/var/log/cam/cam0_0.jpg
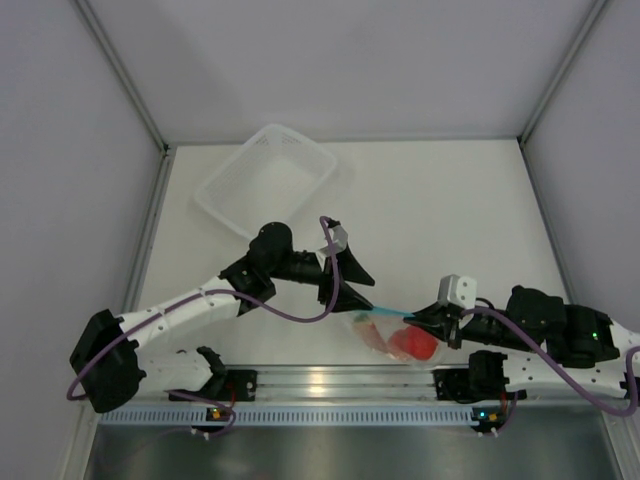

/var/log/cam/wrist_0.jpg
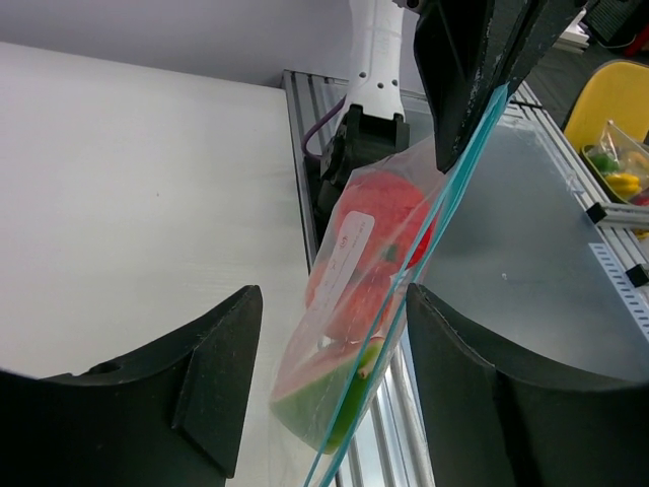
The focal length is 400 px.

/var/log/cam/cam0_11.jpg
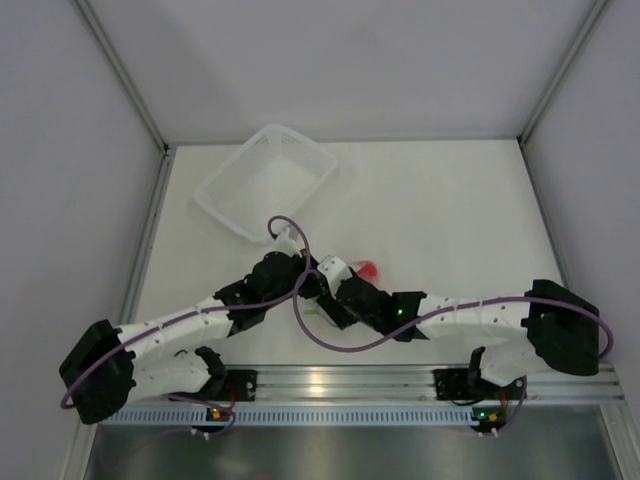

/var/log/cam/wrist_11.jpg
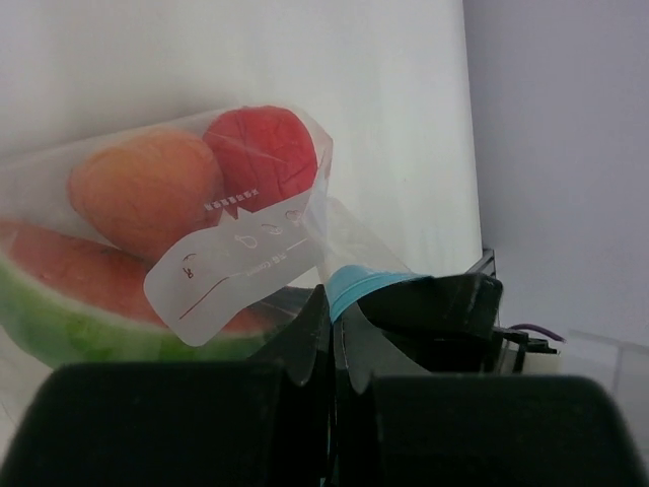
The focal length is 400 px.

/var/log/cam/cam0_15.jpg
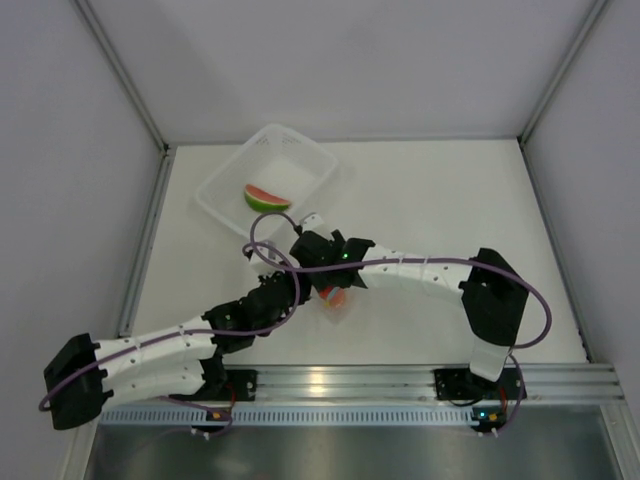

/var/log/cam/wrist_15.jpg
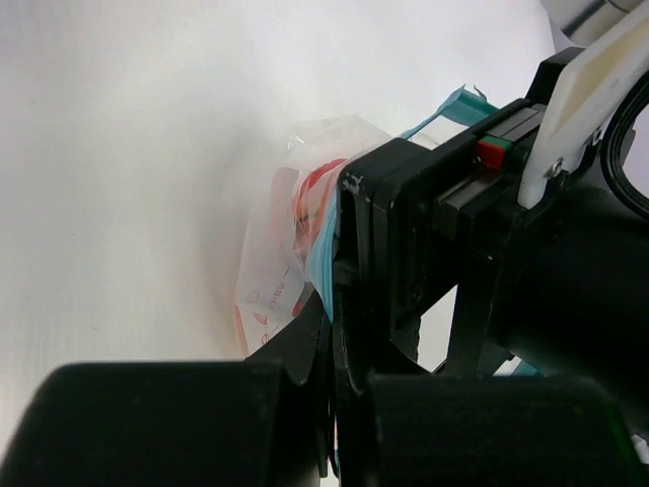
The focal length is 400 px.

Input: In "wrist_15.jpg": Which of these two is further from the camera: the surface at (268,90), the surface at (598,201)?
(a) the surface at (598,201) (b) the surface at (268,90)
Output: (b)
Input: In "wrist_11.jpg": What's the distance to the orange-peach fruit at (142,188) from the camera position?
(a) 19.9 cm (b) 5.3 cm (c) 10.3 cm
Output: (a)
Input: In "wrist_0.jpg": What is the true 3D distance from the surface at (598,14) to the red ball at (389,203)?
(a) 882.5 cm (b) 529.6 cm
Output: (b)
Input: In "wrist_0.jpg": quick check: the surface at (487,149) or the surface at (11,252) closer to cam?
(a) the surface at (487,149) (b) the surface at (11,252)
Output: (b)
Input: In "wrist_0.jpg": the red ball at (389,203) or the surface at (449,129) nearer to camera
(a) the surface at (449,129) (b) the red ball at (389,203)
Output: (a)
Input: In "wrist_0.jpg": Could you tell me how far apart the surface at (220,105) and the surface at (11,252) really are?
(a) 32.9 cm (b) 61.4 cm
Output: (a)
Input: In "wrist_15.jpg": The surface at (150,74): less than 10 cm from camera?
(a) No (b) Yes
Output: (a)
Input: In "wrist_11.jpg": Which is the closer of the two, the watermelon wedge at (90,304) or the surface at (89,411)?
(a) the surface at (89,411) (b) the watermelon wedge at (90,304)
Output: (a)
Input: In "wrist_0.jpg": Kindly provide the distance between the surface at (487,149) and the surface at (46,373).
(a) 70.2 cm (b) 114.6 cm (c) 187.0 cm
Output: (a)
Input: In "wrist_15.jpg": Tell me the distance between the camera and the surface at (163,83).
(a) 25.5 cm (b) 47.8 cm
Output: (a)
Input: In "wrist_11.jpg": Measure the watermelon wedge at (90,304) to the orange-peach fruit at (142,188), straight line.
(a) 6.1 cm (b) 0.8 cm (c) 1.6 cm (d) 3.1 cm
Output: (a)
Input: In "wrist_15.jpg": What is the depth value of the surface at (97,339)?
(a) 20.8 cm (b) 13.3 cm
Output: (a)
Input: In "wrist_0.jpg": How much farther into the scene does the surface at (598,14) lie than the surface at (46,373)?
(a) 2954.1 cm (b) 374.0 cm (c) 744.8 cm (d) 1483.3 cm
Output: (b)
